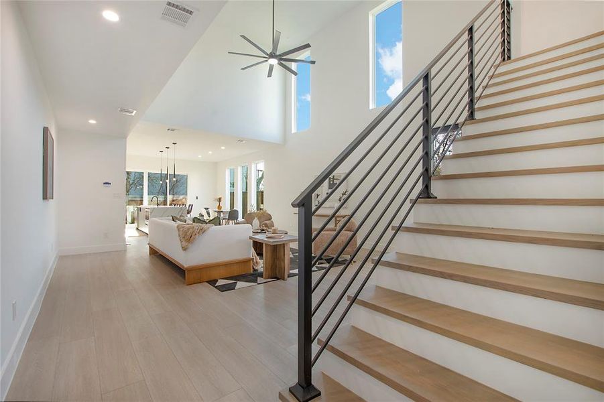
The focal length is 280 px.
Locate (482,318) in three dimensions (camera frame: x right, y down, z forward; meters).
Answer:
(0.86, 0.56, 1.32)

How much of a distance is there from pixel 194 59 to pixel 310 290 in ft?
24.3

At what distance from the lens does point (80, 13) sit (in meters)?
2.16

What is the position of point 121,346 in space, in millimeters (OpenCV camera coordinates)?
(-1359, 1090, 2098)

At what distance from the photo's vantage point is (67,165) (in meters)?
5.51

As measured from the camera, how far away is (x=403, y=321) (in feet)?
4.63

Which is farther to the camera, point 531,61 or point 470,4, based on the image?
point 470,4

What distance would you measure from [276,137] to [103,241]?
5165 mm

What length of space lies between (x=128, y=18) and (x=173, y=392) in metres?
2.68

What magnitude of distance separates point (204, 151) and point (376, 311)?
32.2 feet

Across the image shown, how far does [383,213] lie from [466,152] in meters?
1.14

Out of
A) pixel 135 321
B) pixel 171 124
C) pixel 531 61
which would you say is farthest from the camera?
pixel 171 124

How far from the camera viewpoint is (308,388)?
4.66 feet

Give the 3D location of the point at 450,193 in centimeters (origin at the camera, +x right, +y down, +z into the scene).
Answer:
(113, -6, 212)

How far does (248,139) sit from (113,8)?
19.5 ft

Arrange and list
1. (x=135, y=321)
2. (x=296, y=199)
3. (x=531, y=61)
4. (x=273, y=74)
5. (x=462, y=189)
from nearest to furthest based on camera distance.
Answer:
1. (x=296, y=199)
2. (x=462, y=189)
3. (x=135, y=321)
4. (x=531, y=61)
5. (x=273, y=74)

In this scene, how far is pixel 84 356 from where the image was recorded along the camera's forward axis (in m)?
1.97

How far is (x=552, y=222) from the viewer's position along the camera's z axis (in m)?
1.54

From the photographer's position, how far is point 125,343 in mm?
2139

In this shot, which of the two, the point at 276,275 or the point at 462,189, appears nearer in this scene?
the point at 462,189

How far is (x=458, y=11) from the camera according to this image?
14.8 ft

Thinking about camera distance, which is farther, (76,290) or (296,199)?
(76,290)

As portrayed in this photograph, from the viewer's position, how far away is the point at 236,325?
2.45 metres
